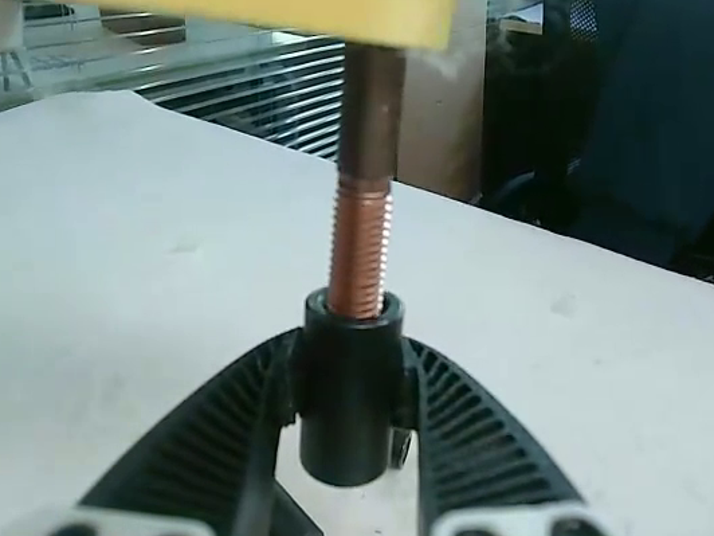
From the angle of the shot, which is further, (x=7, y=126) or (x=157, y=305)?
(x=7, y=126)

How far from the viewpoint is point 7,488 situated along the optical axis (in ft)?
0.891

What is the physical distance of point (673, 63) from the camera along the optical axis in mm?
574

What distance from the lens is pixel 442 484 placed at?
0.288ft

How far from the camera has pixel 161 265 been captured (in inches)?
17.23

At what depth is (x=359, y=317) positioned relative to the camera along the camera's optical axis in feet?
0.388

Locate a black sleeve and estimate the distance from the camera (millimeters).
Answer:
(353, 391), 120 millimeters

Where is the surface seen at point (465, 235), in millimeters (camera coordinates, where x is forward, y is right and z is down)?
(499, 90, -27)

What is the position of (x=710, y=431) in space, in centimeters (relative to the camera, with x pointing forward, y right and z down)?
(32.0, 18.7, 8.6)

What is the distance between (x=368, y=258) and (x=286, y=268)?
1.089 feet

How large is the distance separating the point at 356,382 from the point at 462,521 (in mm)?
43

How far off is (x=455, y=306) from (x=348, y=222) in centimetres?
30.6

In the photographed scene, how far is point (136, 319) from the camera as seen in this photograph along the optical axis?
38.0 centimetres

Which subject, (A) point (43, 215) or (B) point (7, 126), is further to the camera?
(B) point (7, 126)

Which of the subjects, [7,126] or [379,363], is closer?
[379,363]

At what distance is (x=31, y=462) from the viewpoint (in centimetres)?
28.4

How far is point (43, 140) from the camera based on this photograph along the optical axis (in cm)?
64.0

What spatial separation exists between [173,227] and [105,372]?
17.7cm
